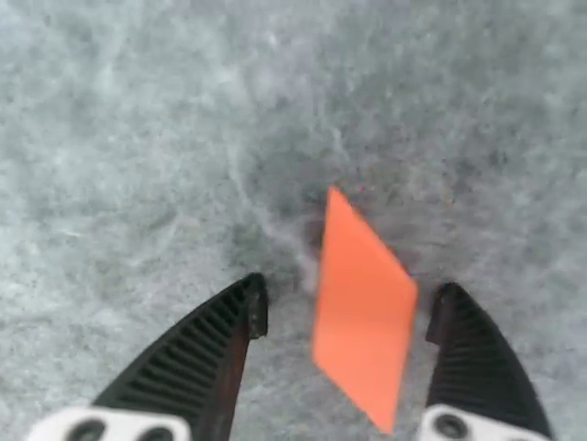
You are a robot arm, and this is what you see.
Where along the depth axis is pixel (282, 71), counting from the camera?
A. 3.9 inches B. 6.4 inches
A
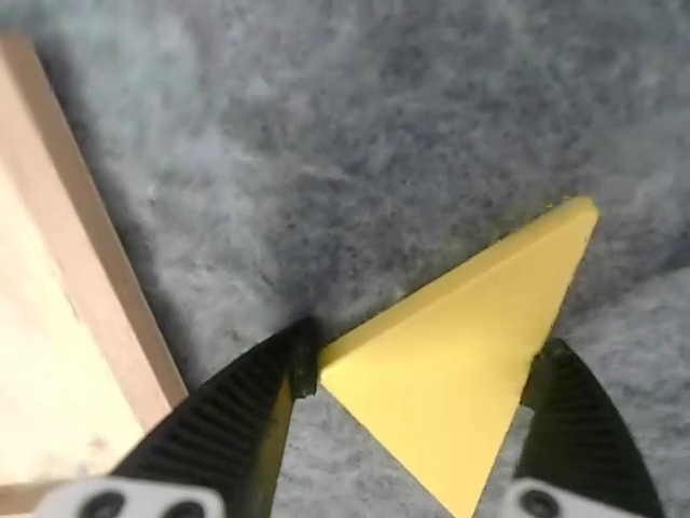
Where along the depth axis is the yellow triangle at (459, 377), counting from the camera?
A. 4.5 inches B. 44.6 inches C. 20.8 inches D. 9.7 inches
A
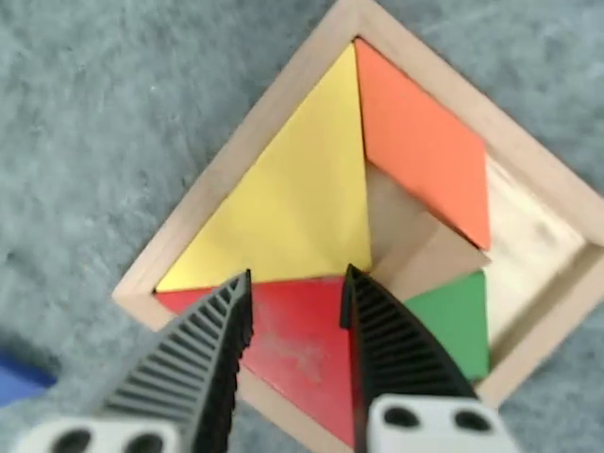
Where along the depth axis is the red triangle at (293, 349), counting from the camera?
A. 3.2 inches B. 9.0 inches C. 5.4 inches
C
